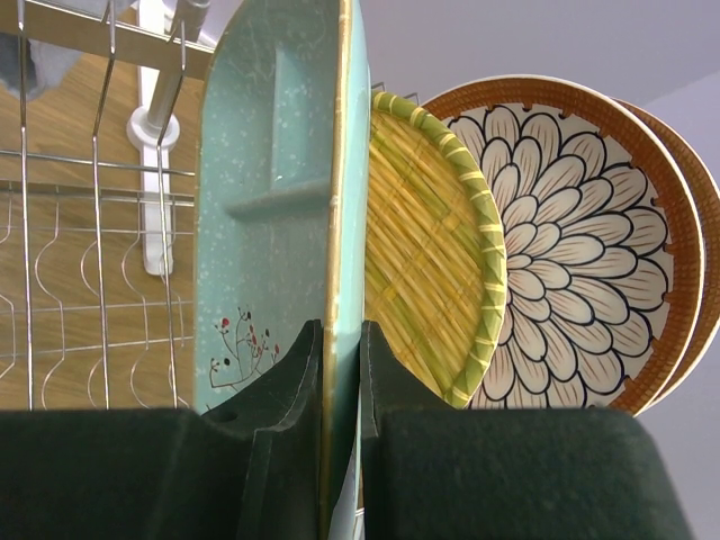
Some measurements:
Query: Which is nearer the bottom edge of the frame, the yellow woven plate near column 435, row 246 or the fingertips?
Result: The fingertips are closer to the bottom edge than the yellow woven plate near column 435, row 246.
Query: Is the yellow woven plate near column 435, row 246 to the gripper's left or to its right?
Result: I'd say right.
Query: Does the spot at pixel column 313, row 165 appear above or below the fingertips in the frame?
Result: The spot at pixel column 313, row 165 appears above the fingertips in the frame.
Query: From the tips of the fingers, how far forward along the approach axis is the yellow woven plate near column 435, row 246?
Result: 1.8 in along the approach axis.
